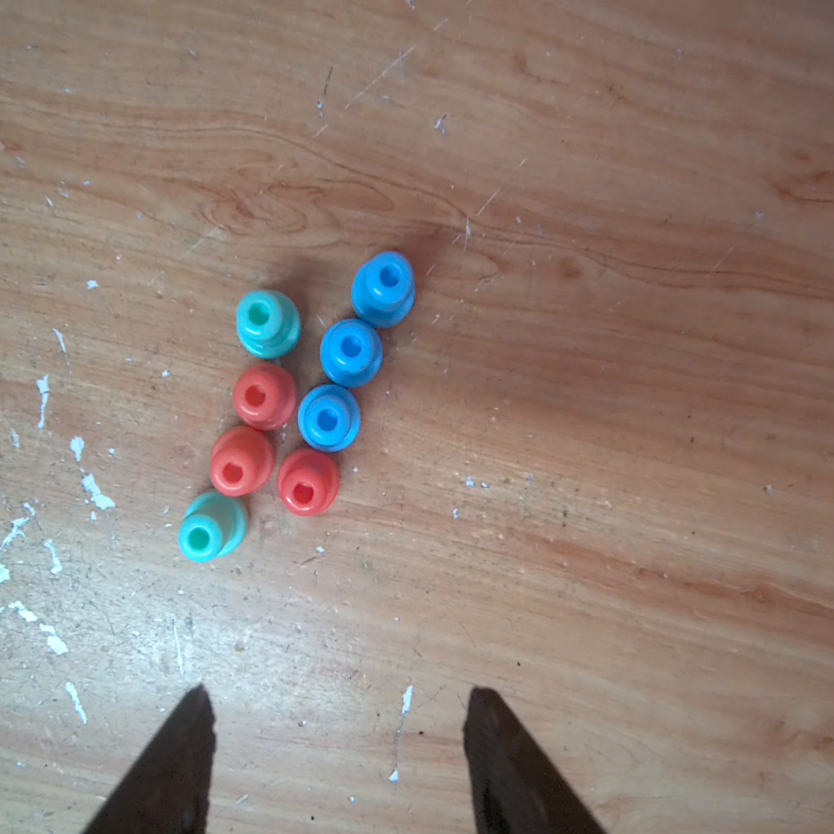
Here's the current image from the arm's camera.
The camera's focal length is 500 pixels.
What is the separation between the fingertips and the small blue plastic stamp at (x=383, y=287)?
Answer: 13.4cm
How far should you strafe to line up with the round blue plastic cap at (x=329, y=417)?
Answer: left: 0.6cm
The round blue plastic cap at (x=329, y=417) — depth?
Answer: 18.7cm
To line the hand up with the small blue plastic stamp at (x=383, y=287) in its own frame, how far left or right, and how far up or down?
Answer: right: 1.3cm / up: 5.2cm
